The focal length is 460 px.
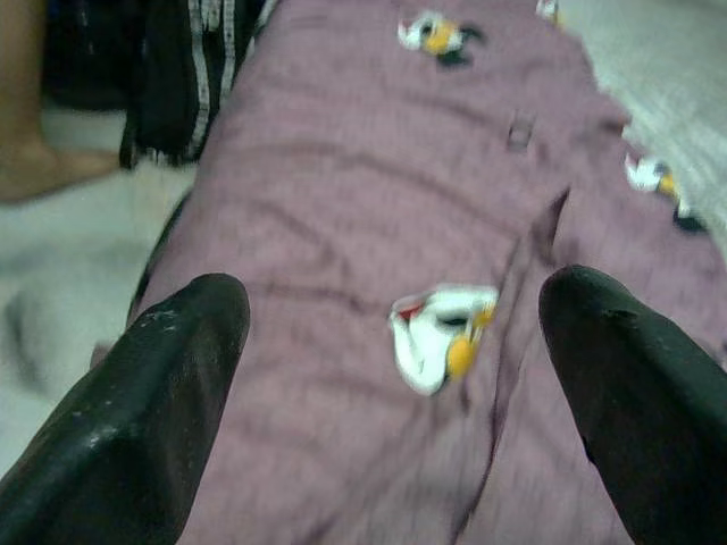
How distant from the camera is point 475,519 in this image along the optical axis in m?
0.174

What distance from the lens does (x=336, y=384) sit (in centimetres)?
24.3

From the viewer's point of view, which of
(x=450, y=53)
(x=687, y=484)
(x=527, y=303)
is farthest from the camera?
(x=450, y=53)

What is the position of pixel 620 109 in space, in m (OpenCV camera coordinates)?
(0.307, -0.199, 0.564)

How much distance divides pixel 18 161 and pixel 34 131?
0.058m

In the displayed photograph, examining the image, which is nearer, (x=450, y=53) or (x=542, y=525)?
(x=542, y=525)

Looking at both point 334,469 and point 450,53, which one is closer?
point 334,469

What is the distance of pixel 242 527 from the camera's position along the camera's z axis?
19.2 centimetres

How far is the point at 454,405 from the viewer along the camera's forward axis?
218mm

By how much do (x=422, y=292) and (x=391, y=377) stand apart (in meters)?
0.069

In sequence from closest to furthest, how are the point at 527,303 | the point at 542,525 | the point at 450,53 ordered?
the point at 542,525 → the point at 527,303 → the point at 450,53

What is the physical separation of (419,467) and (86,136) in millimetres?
1015

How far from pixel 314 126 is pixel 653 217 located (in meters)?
0.316

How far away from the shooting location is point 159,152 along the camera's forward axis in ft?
3.059

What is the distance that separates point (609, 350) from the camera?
0.075 meters

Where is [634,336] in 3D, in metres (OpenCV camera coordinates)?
(0.040, 0.010, 0.070)

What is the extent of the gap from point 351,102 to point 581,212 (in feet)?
0.827

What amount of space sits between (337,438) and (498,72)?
1.687ft

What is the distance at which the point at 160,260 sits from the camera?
0.342 metres

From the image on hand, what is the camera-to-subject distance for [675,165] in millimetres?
553

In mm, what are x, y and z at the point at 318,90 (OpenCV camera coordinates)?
(-50, -183, 464)

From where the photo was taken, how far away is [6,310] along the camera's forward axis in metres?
0.695

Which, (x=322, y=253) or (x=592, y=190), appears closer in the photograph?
(x=322, y=253)
